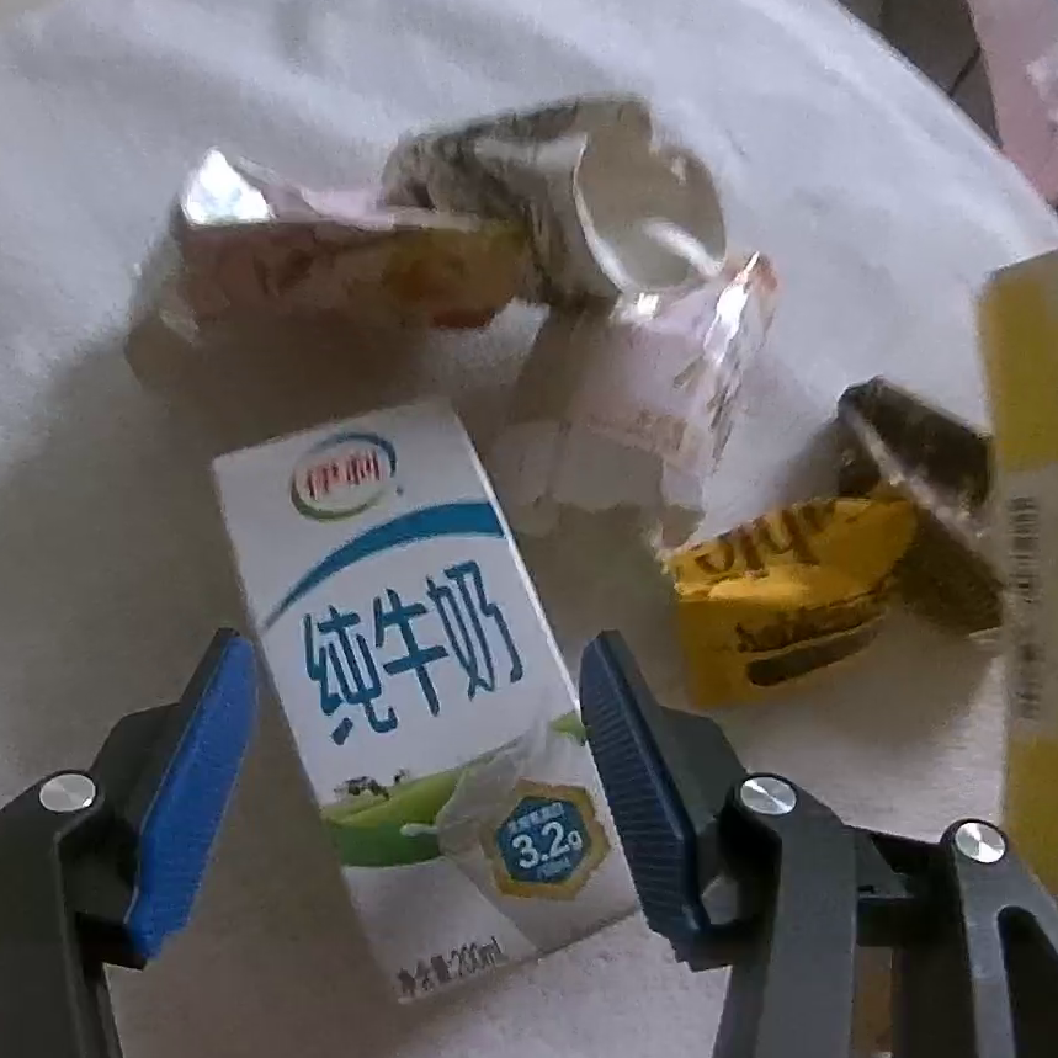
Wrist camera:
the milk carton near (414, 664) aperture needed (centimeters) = 4.7
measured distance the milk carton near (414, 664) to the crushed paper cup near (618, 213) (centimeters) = 10.3
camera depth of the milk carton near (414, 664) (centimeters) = 12.3
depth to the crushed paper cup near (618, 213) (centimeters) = 15.5
